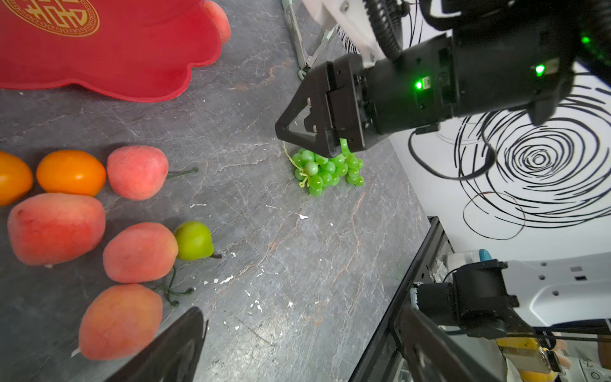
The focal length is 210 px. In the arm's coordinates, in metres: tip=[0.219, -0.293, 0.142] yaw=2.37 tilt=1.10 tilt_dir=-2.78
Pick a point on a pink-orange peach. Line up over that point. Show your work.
Pink-orange peach: at (56, 223)
Spot straight below the gripper: (205, 312)
Gap right in the image ≈ -0.104 m
Gap up in the image ≈ 0.044 m
Image right, in the arm's axes = (cos(yaw), sin(yaw)) = (cos(2.37), sin(2.37)) = (-0.717, 0.697)
Image up, in the arm's axes = (-sin(yaw), cos(yaw)) = (-0.697, -0.717)
Move = gap right × image right + gap up × image up = -0.104 × (-0.717, 0.697) + 0.044 × (-0.697, -0.717) = (0.044, -0.104) m
Target = tip + move = (0.219, -0.293) + (0.044, -0.104) = (0.263, -0.397) m
Length of the move = √(0.044² + (-0.104)²) = 0.113 m
Lined up before the move (within 0.02 m)? 0.113 ≥ 0.02, so no
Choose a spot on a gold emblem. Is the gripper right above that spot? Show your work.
Gold emblem: at (66, 17)
Spot straight below the gripper: (205, 312)
Gap right in the image ≈ -0.165 m
Gap up in the image ≈ 0.219 m
Image right, in the arm's axes = (cos(yaw), sin(yaw)) = (cos(2.37), sin(2.37)) = (-0.717, 0.697)
Image up, in the arm's axes = (-sin(yaw), cos(yaw)) = (-0.697, -0.717)
Move = gap right × image right + gap up × image up = -0.165 × (-0.717, 0.697) + 0.219 × (-0.697, -0.717) = (-0.034, -0.272) m
Target = tip + move = (0.219, -0.293) + (-0.034, -0.272) = (0.185, -0.565) m
Length of the move = √((-0.034)² + (-0.272)²) = 0.274 m
Lined up (within 0.02 m)? 0.274 ≥ 0.02, so no
